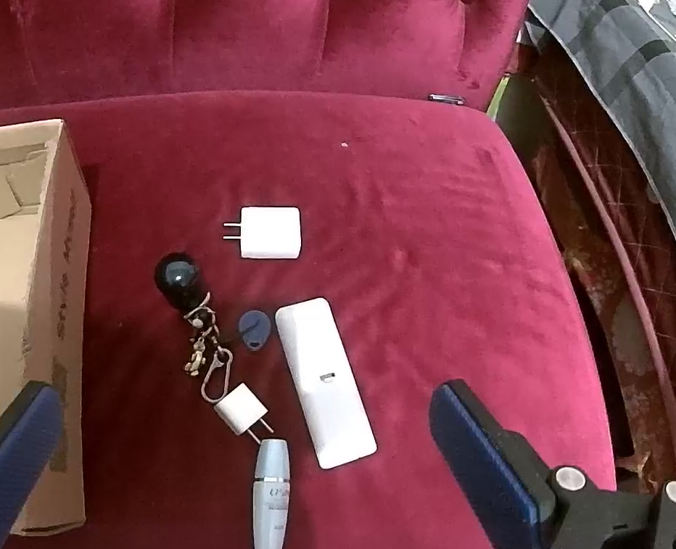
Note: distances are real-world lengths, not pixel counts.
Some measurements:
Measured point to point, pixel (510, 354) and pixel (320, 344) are 18.8cm apart.
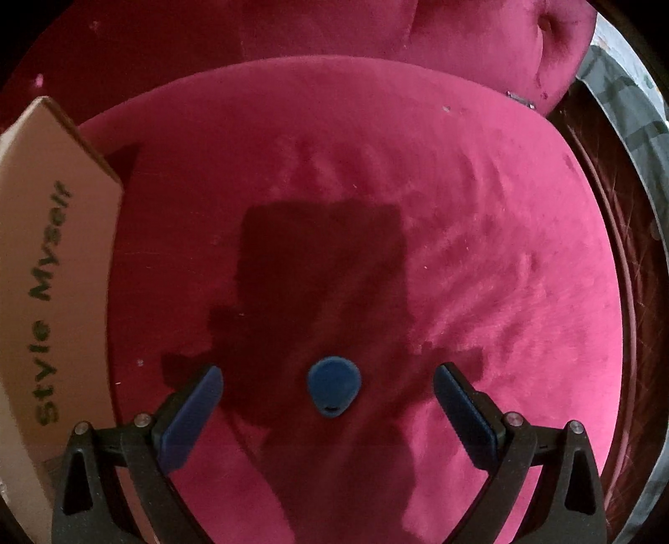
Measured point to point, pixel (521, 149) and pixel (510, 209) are 8.9cm apart.
